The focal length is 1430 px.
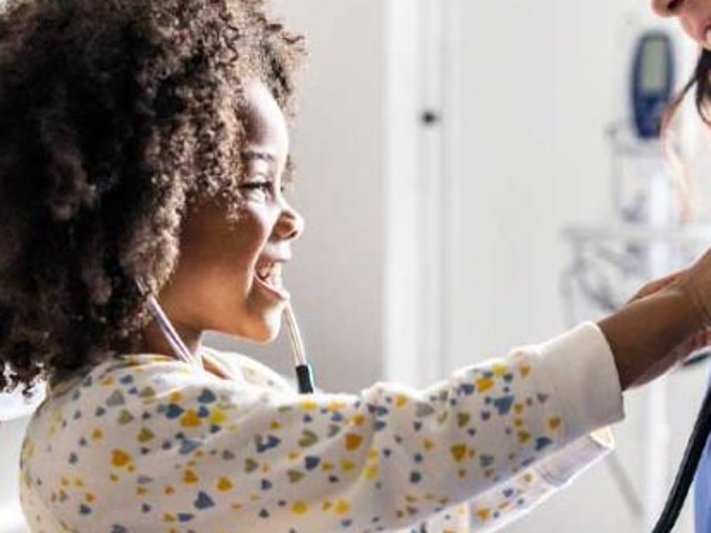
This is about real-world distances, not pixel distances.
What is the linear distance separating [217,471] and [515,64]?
2254 mm

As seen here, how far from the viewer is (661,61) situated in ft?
8.50

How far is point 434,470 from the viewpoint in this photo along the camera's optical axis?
0.86 meters

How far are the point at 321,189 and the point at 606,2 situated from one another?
0.80m

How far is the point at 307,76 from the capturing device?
2.58 metres

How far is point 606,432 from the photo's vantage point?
104cm

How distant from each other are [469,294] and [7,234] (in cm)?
220

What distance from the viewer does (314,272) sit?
2.61m

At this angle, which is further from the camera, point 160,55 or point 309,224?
point 309,224

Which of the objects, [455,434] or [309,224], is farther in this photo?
[309,224]

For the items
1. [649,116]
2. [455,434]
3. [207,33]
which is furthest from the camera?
[649,116]

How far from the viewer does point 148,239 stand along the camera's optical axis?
959 mm

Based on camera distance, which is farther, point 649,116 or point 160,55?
point 649,116

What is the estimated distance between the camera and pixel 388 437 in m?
0.87

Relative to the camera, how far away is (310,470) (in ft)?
2.86

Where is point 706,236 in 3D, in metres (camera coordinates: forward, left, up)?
(2.50, -0.62, 0.05)

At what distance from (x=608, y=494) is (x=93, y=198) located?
2.29 metres

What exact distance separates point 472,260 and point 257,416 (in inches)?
87.7

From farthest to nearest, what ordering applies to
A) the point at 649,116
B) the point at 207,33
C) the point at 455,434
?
the point at 649,116 → the point at 207,33 → the point at 455,434

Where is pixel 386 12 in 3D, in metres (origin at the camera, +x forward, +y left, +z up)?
(2.54, -0.06, 0.45)

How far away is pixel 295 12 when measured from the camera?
8.48ft

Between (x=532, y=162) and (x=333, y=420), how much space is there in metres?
2.22

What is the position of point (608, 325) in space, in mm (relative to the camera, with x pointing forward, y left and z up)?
(905, -162, -38)
